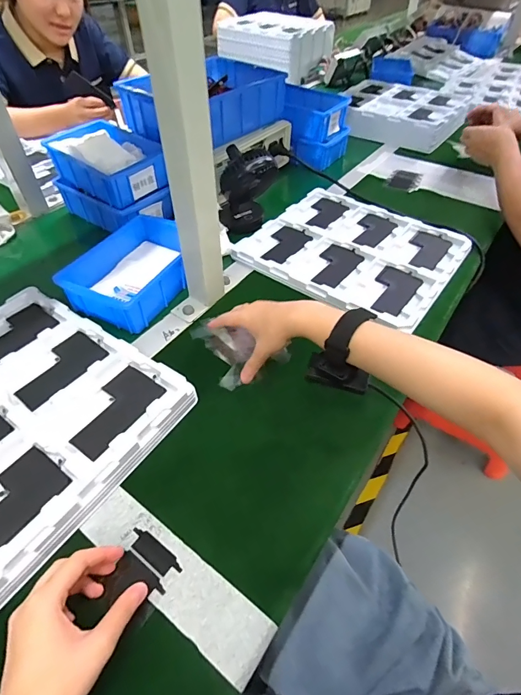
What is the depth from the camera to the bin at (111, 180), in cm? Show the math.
Opposite edges: (49, 137), (163, 188)
True size across the view ≈ 22.2 cm
Apparent size = sqrt((163 - 49)^2 + (188 - 137)^2) = 125 px
Focal length ≈ 380 px
Depth = focal length * true size / apparent size = 380 * 22.2 / 125 = 67.5 cm
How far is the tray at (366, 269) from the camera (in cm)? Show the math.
Opposite edges: (232, 258), (471, 244)
True size across the view ≈ 40.3 cm
Apparent size = sqrt((471 - 232)^2 + (258 - 244)^2) = 239 px
Depth = focal length * true size / apparent size = 380 * 40.3 / 239 = 64.1 cm
